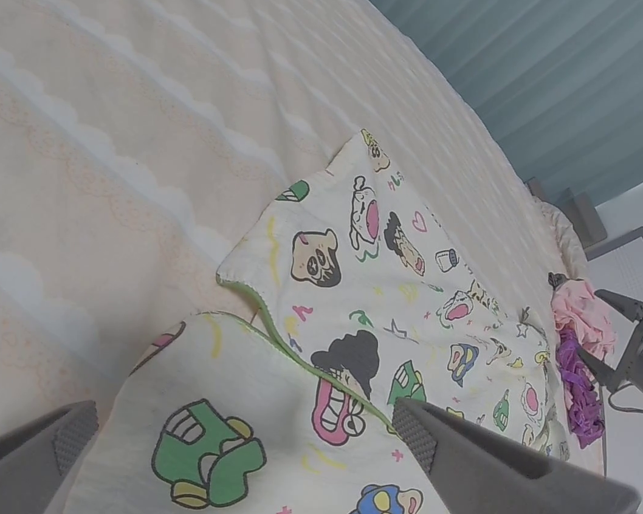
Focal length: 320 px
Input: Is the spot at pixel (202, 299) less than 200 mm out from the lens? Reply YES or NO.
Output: YES.
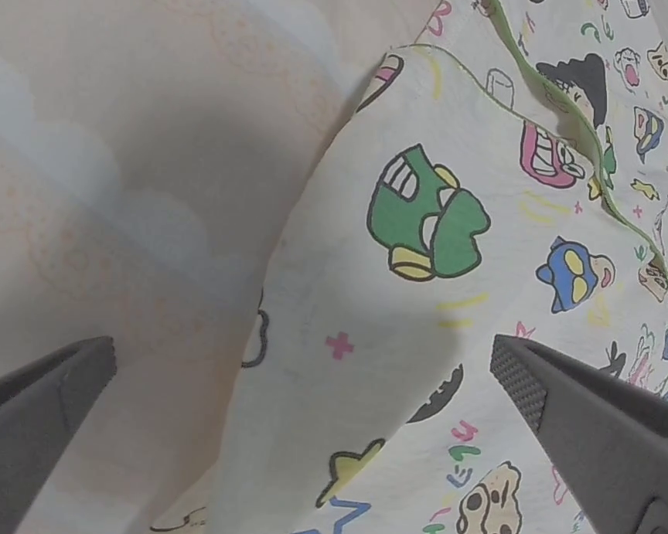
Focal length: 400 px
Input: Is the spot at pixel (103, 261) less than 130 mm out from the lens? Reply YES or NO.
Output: YES.
